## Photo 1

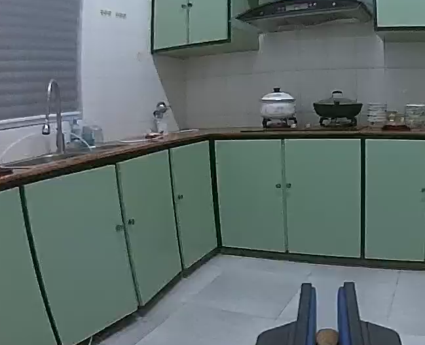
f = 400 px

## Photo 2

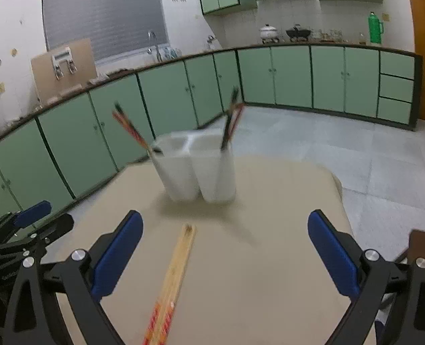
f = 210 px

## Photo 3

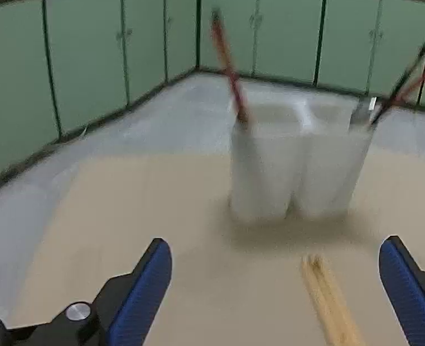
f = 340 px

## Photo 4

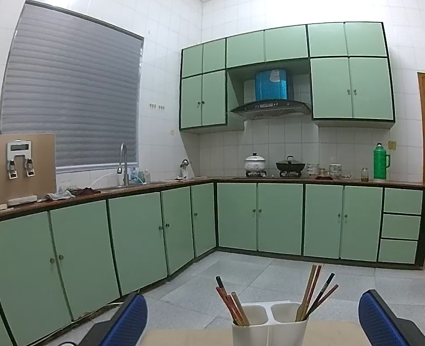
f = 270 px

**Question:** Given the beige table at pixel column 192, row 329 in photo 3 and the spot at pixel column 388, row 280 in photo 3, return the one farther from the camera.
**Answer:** beige table at pixel column 192, row 329 in photo 3

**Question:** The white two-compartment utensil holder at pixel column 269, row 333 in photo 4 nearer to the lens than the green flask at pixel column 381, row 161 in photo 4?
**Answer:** Yes.

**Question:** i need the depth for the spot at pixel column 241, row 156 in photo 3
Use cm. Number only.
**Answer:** 33

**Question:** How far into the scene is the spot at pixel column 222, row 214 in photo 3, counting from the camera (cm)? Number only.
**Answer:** 40

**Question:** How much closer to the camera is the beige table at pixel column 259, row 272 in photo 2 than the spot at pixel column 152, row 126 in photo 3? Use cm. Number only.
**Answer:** 152

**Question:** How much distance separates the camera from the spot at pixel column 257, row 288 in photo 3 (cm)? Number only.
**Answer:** 30

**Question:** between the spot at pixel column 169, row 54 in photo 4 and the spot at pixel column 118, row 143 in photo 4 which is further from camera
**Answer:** spot at pixel column 169, row 54 in photo 4

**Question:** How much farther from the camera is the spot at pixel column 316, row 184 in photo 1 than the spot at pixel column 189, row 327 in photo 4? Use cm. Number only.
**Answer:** 85

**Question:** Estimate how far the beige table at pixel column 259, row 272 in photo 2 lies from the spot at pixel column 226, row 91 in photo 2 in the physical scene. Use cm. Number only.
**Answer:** 229

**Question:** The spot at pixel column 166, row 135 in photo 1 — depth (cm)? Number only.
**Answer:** 253

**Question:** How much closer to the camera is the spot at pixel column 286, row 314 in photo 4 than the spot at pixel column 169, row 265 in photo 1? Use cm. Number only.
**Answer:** 164

